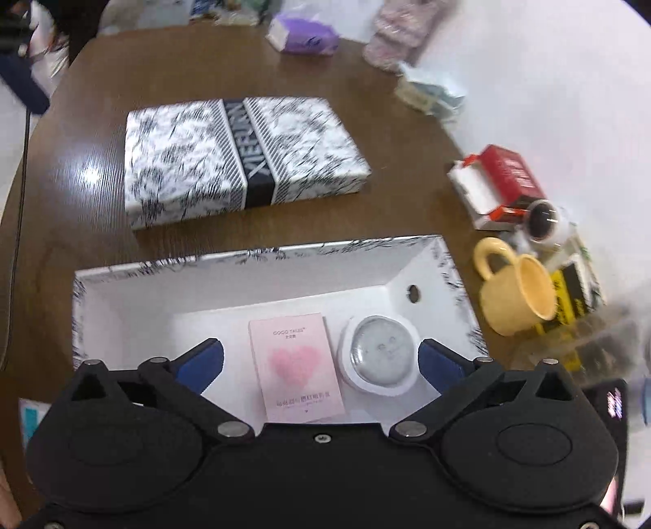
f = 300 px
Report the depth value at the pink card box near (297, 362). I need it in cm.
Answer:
It's 24.8 cm away.
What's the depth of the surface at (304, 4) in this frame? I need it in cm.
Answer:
I'd estimate 44.7 cm.
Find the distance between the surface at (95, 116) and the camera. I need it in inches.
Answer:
I'd estimate 12.1 in.
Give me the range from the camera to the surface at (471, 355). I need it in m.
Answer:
Its depth is about 0.215 m.
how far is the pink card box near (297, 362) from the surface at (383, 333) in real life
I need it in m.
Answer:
roughly 0.083 m
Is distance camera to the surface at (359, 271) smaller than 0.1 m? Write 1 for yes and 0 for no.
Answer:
0
